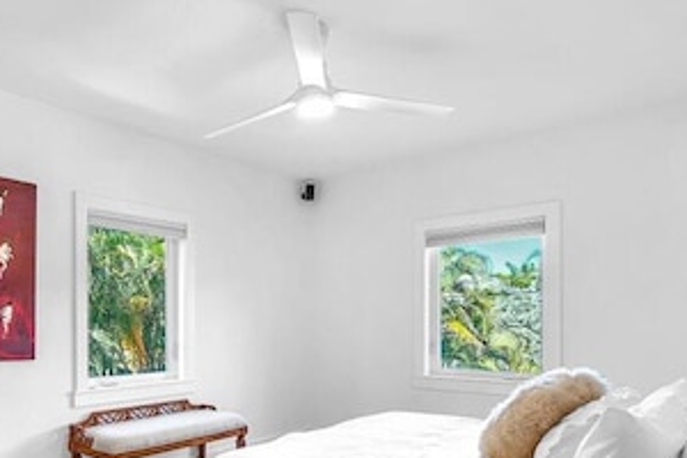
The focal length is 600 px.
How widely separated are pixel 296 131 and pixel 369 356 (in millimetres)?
1950

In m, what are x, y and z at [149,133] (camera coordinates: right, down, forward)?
(-1.36, -0.66, 4.10)

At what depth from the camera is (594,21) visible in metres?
3.09

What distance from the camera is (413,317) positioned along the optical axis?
192 inches

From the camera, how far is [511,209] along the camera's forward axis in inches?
180

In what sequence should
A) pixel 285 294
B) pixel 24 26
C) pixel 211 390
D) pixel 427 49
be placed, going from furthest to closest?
pixel 285 294 > pixel 211 390 > pixel 427 49 > pixel 24 26

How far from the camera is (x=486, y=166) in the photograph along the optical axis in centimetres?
473

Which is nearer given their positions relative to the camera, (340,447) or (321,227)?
(340,447)

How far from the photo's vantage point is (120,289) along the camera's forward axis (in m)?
3.90

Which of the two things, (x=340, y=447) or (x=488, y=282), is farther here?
(x=488, y=282)

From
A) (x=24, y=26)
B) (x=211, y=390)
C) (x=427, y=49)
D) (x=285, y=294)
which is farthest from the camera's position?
(x=285, y=294)

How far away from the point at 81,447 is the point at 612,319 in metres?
3.39

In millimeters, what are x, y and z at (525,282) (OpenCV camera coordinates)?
(1214, 416, 4607)

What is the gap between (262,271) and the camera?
499cm

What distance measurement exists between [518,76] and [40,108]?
2.68 m

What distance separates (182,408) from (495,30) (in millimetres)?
2921

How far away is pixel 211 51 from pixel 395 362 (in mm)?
2904

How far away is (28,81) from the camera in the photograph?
3128 millimetres

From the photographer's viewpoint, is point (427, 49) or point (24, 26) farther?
point (427, 49)

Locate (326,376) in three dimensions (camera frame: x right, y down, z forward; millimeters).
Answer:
(-174, 1315, 5265)

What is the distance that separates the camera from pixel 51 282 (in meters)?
3.32

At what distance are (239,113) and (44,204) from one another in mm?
1347

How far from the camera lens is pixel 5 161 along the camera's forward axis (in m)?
3.17
